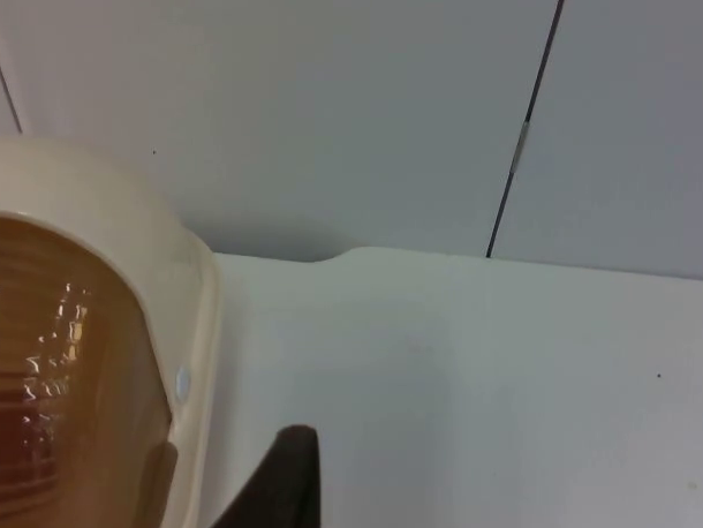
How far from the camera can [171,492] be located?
319 mm

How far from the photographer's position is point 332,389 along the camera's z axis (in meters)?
0.525

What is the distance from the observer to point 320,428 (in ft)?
1.640

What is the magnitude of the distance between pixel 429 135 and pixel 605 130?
0.409ft

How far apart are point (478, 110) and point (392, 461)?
25.6 cm

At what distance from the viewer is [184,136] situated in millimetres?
558

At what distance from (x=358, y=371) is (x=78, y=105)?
11.64 inches

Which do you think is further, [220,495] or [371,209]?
[371,209]

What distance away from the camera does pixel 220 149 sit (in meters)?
0.563

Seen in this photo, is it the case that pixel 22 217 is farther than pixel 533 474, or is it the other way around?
pixel 533 474

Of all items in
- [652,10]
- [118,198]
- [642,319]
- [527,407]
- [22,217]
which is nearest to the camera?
[22,217]

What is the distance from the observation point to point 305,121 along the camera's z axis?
1.746 feet

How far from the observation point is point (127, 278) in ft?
0.985

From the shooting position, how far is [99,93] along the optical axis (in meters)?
0.534

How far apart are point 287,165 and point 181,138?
0.085m

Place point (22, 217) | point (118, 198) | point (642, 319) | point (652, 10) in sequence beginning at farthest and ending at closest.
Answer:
point (642, 319) → point (652, 10) → point (118, 198) → point (22, 217)

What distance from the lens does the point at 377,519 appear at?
0.454 m

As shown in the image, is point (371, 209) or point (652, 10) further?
point (371, 209)

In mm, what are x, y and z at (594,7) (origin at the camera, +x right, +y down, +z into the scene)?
(148, -157, 438)

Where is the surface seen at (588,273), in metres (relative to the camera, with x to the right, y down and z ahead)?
(0.210, 0.009, 0.627)

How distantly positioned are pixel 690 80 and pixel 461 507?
0.319 meters

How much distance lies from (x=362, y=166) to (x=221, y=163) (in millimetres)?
115

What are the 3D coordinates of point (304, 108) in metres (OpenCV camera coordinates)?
(-0.034, -0.114, 0.523)
